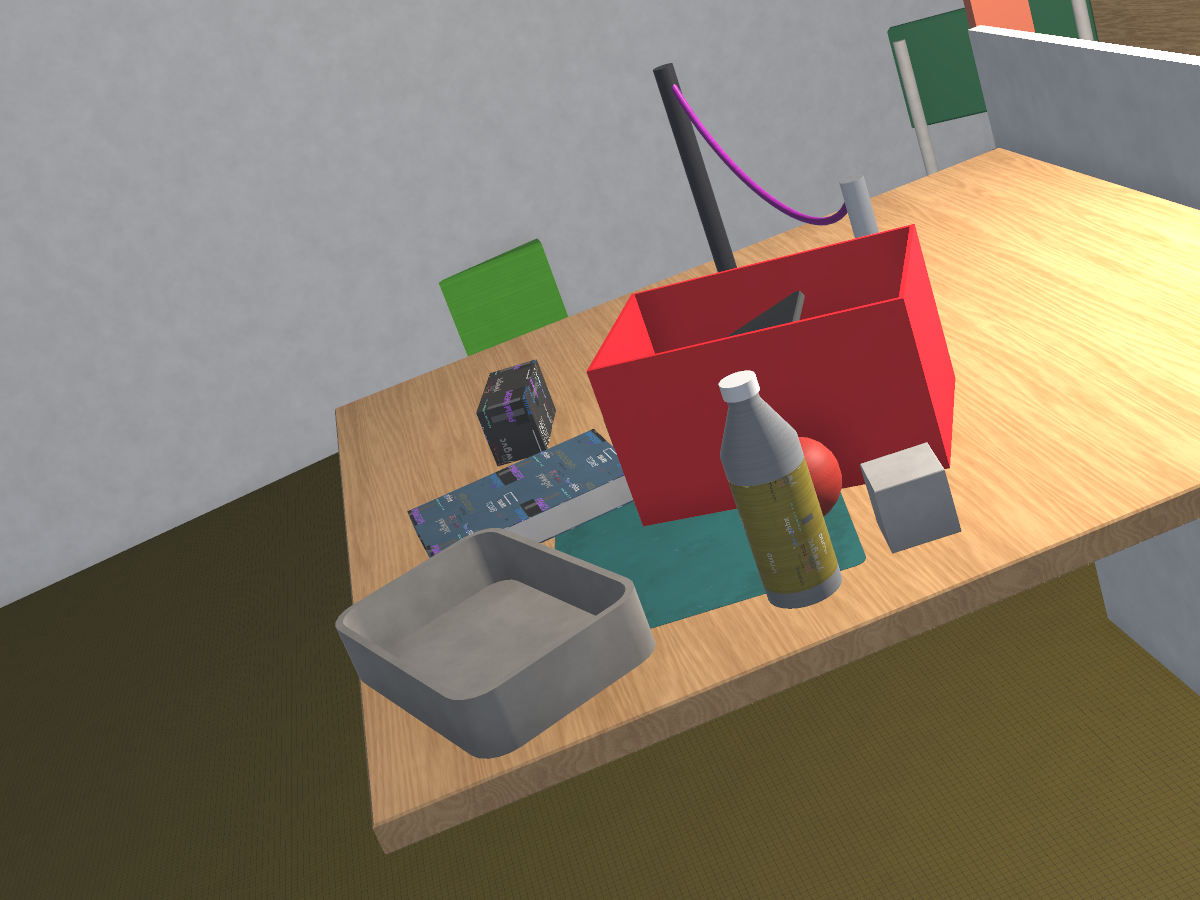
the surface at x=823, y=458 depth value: 1.32 m
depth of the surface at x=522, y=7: 4.50 m
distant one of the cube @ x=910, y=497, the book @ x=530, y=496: the book
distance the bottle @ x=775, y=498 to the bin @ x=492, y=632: 0.32 m
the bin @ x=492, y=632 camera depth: 1.36 m
